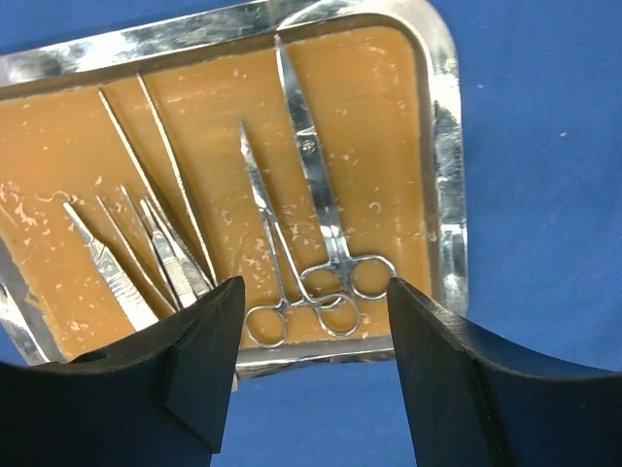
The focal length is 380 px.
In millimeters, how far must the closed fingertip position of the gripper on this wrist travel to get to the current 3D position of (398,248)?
68

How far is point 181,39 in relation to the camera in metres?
0.159

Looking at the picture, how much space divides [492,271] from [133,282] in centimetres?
19.7

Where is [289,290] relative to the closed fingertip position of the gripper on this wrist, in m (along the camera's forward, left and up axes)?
(0.064, 0.015, -0.010)

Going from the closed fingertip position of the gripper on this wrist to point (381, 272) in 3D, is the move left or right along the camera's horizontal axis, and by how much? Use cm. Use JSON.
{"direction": "right", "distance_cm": 3.5}

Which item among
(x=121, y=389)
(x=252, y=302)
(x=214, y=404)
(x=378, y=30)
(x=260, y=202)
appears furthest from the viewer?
(x=252, y=302)

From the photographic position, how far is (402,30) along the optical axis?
16.0cm

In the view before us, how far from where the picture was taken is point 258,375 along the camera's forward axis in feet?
0.760

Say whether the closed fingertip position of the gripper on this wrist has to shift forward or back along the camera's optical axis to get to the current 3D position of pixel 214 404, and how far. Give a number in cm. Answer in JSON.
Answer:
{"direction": "back", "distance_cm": 4.5}

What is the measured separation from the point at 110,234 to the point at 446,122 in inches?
7.05

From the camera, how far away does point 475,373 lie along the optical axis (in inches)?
2.60

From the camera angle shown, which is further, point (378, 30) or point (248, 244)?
point (248, 244)

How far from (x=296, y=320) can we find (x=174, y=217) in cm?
8.8

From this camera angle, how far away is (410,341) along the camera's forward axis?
11.1 cm

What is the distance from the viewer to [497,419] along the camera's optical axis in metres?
0.059

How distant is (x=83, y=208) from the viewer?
199mm

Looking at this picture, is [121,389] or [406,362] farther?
[406,362]

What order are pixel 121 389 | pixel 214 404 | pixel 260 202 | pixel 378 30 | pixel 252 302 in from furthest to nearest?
pixel 252 302, pixel 260 202, pixel 378 30, pixel 214 404, pixel 121 389

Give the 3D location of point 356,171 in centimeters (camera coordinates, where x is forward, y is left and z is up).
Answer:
(18.6, -1.8, 3.3)

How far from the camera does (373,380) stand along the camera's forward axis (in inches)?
9.36

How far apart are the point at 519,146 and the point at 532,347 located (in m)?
0.120

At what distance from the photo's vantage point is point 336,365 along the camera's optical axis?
0.769 feet

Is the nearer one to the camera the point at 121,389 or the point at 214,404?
the point at 121,389

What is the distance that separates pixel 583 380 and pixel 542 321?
0.654 feet

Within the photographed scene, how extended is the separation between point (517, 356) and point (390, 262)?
5.20 inches

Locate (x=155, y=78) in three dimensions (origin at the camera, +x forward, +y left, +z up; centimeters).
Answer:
(17.1, 7.4, 7.3)

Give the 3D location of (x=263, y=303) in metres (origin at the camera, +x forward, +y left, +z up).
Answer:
(0.218, 0.031, -0.036)
